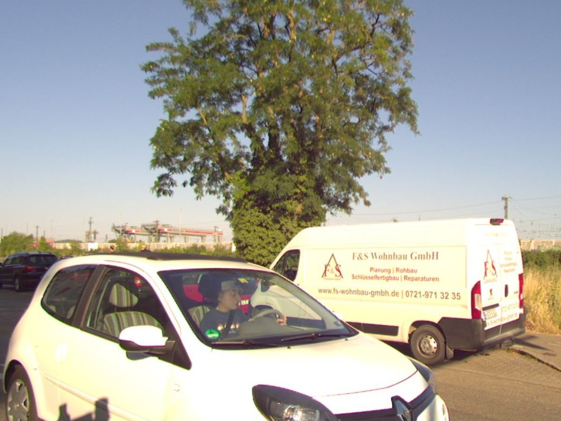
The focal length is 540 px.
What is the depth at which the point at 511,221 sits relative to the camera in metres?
9.69

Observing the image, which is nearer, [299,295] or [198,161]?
[299,295]

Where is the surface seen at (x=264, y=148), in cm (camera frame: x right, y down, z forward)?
(-61, -237, 2162)

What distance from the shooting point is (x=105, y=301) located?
13.6ft

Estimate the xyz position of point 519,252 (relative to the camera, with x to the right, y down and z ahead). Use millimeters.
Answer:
(4418, 742, 9659)

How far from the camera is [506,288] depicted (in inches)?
358

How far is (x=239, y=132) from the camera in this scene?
2585 cm

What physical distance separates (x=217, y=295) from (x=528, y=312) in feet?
24.3

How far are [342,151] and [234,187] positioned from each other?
4494 millimetres

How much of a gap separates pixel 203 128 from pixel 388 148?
27.5 feet

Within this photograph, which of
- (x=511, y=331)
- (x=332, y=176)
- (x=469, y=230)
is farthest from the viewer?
(x=332, y=176)

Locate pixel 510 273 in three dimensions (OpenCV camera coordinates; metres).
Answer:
(4.09, 1.07, 9.31)

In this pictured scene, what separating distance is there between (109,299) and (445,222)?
6279mm

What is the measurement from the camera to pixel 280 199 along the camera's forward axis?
22073 millimetres

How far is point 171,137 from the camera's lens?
20830mm

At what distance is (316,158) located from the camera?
2219 centimetres

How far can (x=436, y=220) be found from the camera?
9063 mm

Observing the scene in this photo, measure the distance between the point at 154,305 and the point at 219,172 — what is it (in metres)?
21.7

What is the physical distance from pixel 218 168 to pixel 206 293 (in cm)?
1916

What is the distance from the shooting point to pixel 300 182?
20972 millimetres

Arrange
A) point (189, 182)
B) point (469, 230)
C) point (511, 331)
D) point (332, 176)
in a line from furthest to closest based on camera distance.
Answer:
1. point (189, 182)
2. point (332, 176)
3. point (511, 331)
4. point (469, 230)

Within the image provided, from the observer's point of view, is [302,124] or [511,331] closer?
[511,331]

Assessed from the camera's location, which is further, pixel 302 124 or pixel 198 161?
pixel 198 161
